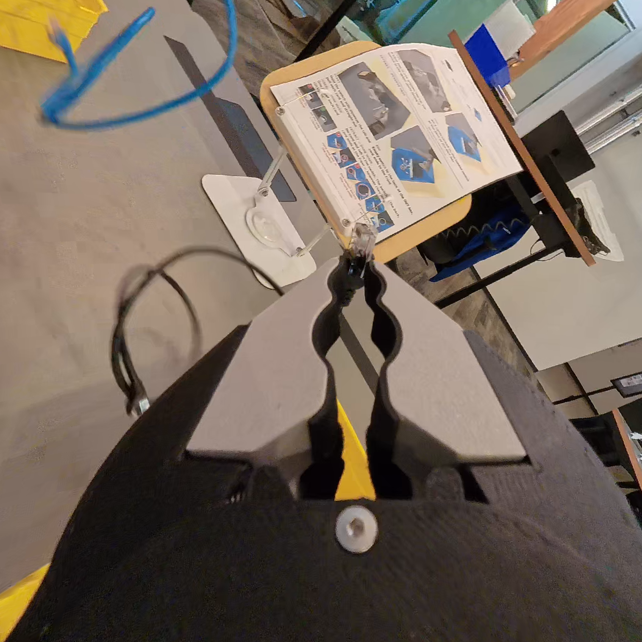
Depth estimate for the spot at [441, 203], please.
~51.7 cm
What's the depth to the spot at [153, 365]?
~40.4 cm
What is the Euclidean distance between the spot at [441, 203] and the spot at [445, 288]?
~306.9 cm
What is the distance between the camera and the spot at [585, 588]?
~4.4 cm
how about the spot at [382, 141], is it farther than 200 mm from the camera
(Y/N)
Y
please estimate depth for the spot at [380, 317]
~10.3 cm
